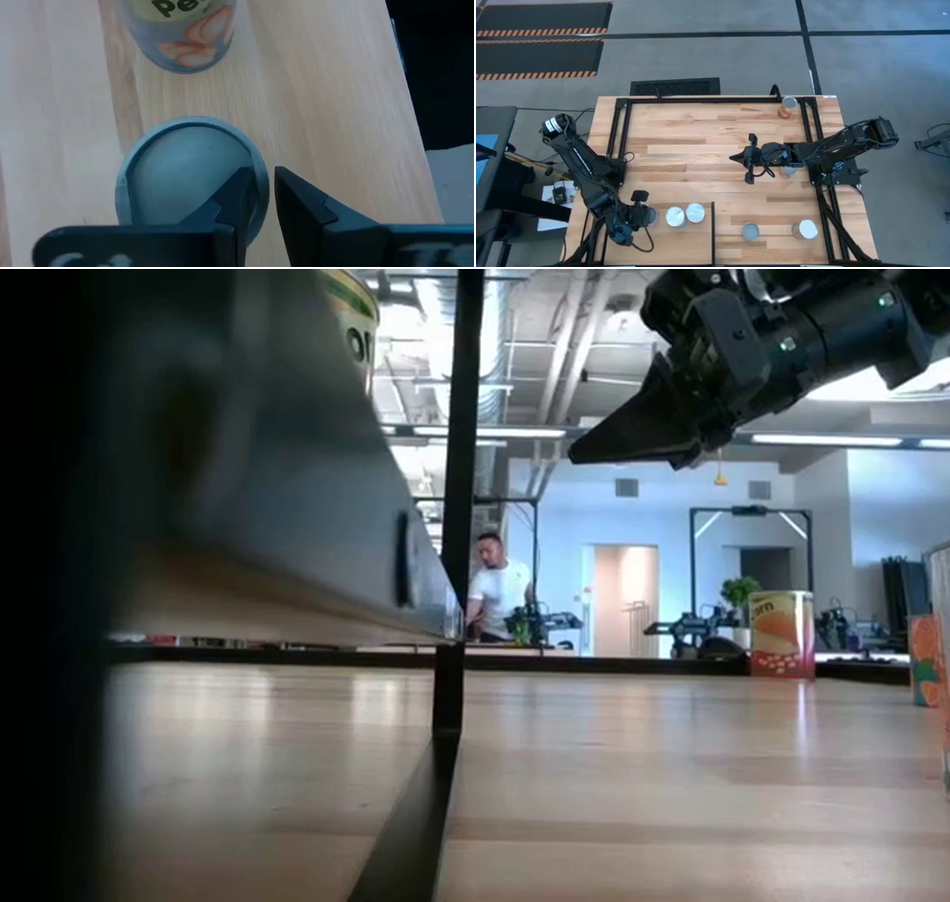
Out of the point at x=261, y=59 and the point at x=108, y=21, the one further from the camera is the point at x=108, y=21.
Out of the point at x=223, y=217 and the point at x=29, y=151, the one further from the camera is the point at x=29, y=151.
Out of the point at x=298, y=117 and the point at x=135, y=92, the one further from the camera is the point at x=135, y=92.
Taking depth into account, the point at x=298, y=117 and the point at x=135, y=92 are 13 centimetres apart.
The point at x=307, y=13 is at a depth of 17 centimetres.
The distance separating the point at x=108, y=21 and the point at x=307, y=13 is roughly 16 centimetres.
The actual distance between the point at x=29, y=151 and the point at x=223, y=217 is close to 20 centimetres.
